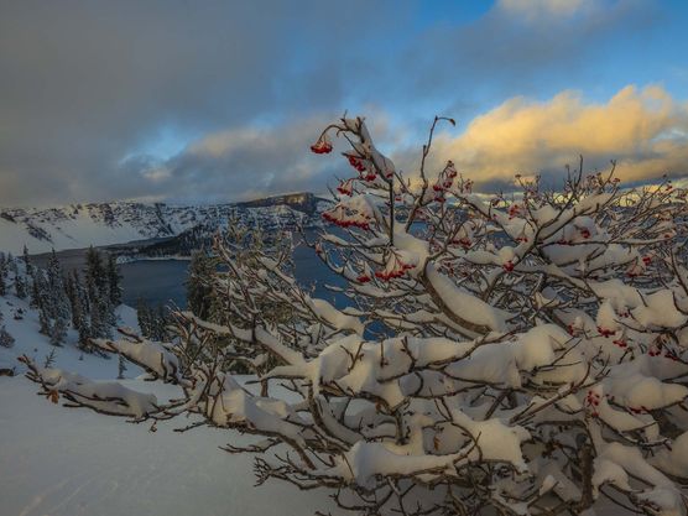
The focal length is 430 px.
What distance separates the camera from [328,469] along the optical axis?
285 cm

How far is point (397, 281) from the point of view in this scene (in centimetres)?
486

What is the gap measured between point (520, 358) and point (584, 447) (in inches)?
42.0

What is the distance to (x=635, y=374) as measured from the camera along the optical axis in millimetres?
3322

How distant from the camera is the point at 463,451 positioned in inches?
106

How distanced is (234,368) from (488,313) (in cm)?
2017

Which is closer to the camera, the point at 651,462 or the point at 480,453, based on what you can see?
the point at 480,453

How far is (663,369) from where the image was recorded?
3.59m

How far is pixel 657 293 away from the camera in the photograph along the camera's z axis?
3160mm

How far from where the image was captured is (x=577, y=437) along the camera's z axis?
13.7 ft

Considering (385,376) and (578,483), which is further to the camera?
(578,483)

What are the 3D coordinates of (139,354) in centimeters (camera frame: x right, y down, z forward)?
(-140, 66, 295)

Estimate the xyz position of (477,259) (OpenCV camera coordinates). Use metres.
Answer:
(1.30, 0.01, 4.22)

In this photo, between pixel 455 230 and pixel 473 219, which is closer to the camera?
pixel 455 230

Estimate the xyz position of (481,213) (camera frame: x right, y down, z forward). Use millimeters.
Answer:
(1326, -427, 4146)

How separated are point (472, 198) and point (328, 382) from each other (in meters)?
2.42

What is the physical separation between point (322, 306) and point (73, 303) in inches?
3382

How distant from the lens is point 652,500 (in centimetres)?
249

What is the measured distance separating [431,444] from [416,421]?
0.63m

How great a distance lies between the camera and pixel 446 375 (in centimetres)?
290

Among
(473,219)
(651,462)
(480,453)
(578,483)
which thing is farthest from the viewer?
(473,219)

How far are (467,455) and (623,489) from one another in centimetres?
101

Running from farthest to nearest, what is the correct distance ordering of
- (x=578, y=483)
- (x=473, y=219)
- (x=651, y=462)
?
(x=473, y=219) > (x=578, y=483) > (x=651, y=462)
